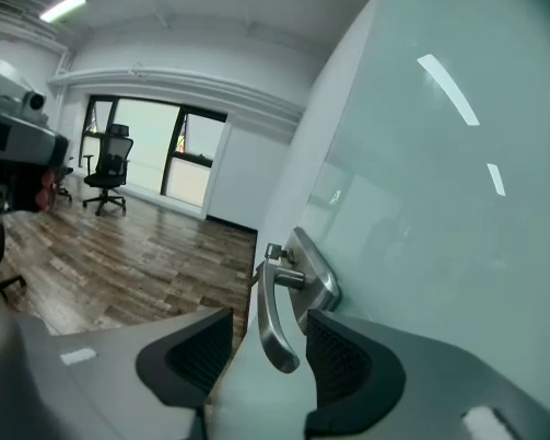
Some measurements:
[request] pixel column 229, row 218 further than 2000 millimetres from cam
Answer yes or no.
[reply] yes
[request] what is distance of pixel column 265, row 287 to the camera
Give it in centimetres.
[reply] 15.1
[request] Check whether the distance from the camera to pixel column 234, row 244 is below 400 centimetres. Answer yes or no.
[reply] yes
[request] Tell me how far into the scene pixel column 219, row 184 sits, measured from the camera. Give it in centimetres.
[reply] 224.6
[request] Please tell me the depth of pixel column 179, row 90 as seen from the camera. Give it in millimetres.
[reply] 1761
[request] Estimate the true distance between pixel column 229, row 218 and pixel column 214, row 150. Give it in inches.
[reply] 40.8
